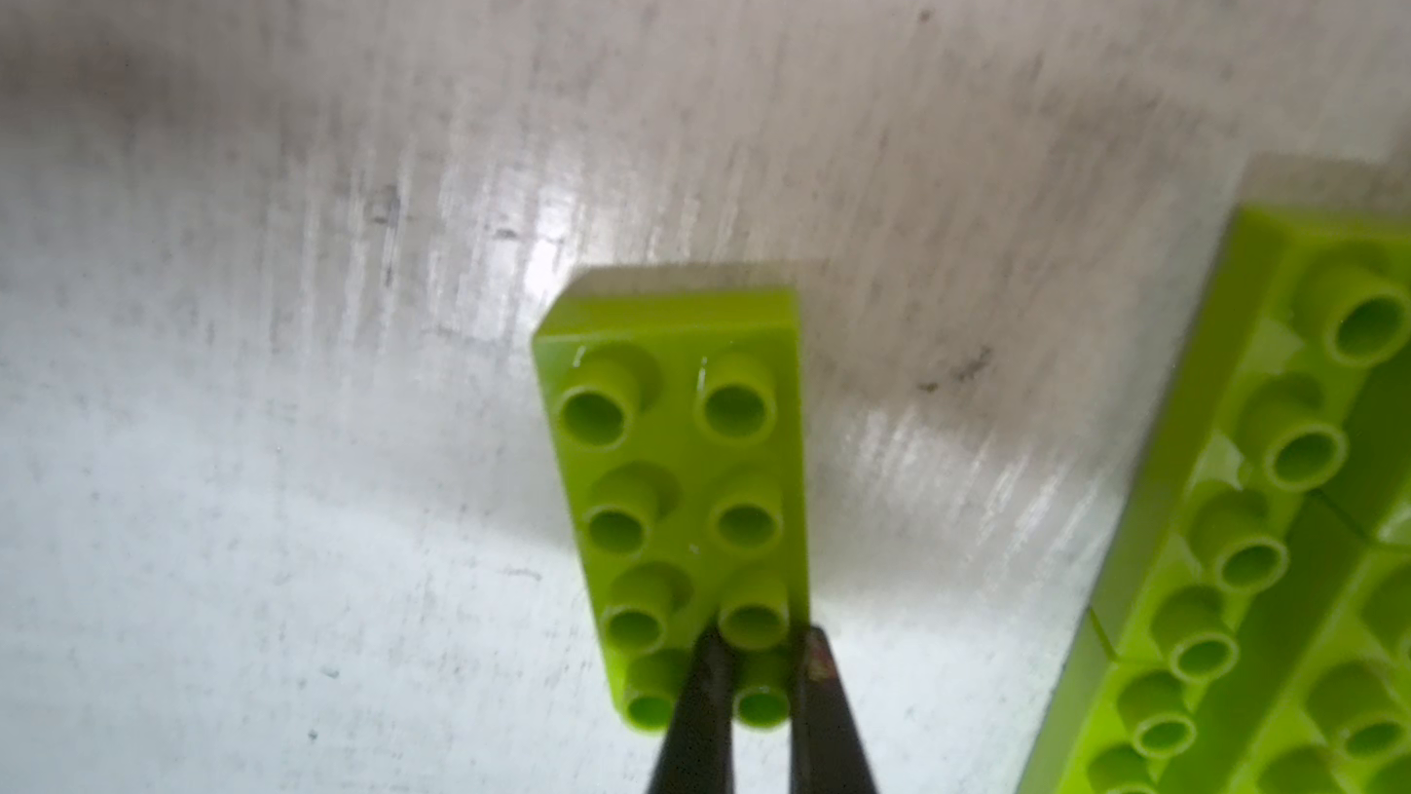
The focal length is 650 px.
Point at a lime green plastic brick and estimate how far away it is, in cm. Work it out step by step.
Location: (666, 375)
Edge pixels: (572, 513), (804, 504)
Span in pixels = sqrt((804 - 572)^2 + (513 - 504)^2) = 232 px
Actual span ≈ 3.0 cm
Depth = focal length * actual span / span in pixels = 650 * 3.0 / 232 = 8.4 cm
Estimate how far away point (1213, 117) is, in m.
0.079
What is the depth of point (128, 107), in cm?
7.6
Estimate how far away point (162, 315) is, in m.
0.086
